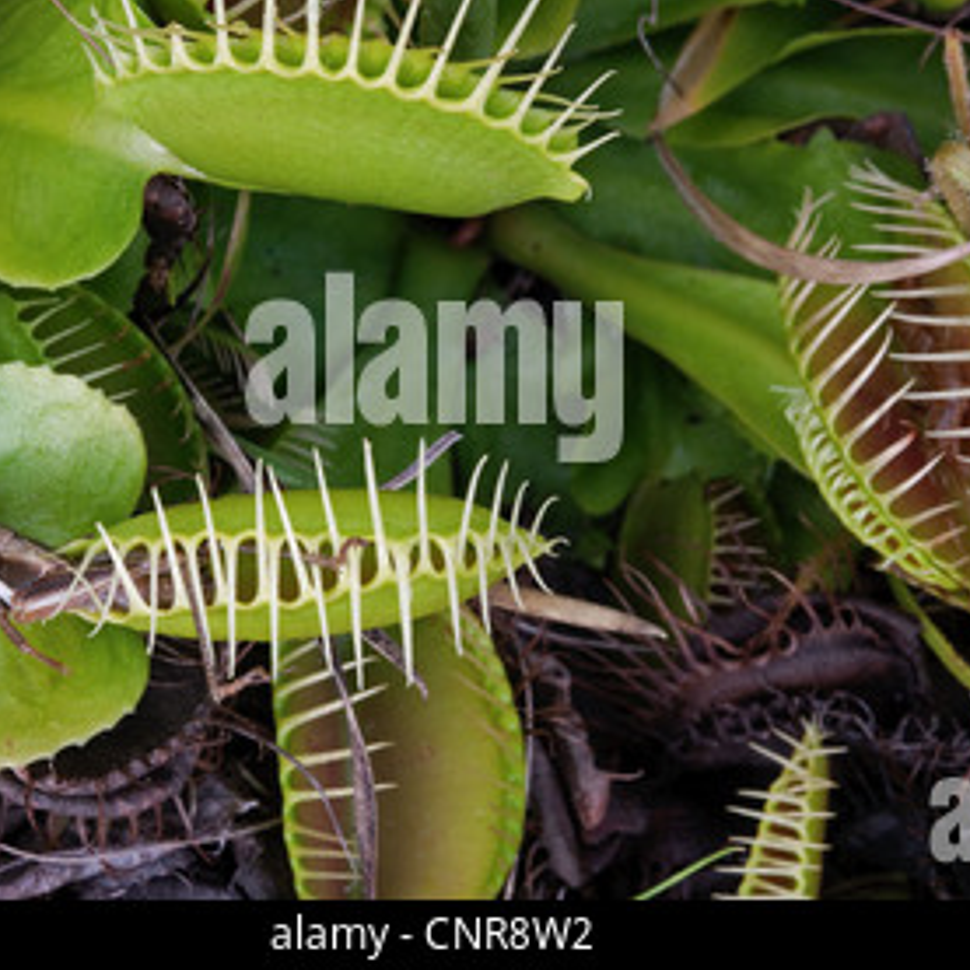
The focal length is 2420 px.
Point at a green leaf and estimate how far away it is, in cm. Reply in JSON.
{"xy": [5, 145], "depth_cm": 13.8}
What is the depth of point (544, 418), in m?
0.161
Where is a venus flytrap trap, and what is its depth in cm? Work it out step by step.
Location: (348, 99)
Edge pixels: (96, 61), (600, 141)
Size in the image = sqrt((600 - 96)^2 + (141 - 61)^2) = 510 px
True size: about 2.6 cm
Depth = focal length * true size / size in the image = 2420 * 2.6 / 510 = 12.3 cm
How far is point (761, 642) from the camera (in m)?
0.153
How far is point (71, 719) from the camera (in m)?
0.130
